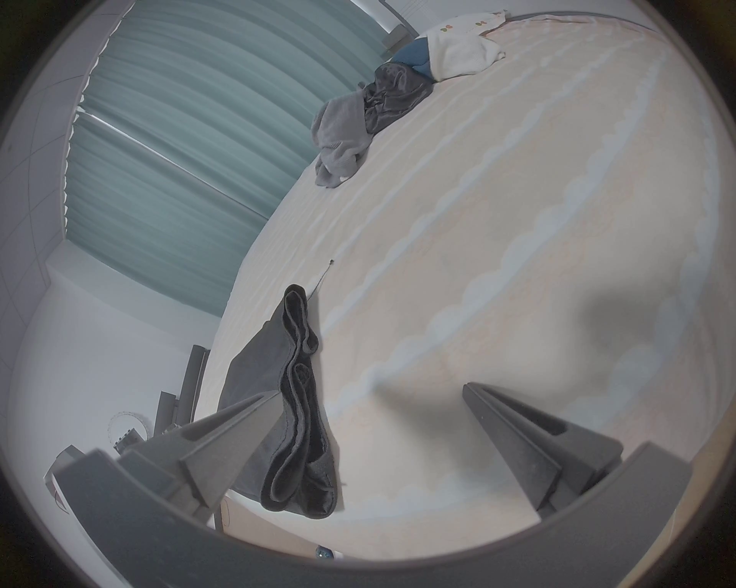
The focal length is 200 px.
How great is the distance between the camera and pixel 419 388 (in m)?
0.10

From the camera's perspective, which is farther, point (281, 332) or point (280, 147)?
point (280, 147)

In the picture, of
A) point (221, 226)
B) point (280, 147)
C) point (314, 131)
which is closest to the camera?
point (314, 131)

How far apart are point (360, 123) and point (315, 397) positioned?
18.81 inches

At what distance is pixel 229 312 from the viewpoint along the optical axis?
81.9 centimetres

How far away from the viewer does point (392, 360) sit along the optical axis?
12.0cm

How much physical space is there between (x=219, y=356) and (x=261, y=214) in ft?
4.27

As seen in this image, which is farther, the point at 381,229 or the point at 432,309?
the point at 381,229

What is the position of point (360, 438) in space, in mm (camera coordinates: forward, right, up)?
(110, -5, -92)

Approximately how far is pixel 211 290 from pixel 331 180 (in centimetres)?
230.0

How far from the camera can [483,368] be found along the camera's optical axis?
82 millimetres

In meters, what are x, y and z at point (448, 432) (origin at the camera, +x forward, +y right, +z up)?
(0.079, 0.038, -0.066)

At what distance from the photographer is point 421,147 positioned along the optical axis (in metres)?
0.20

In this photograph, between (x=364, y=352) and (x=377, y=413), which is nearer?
(x=377, y=413)

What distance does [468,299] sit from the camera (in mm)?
101

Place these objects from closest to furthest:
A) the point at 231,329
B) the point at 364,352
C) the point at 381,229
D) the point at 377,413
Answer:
1. the point at 377,413
2. the point at 364,352
3. the point at 381,229
4. the point at 231,329

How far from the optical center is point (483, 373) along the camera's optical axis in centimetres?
8.0

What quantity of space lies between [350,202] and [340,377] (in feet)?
0.76

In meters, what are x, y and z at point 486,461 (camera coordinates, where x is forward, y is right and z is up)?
(0.062, 0.051, -0.072)

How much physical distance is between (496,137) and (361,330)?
0.20 meters

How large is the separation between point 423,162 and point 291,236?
0.35 m

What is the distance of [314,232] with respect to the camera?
0.33 m

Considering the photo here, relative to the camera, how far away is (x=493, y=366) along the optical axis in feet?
0.26
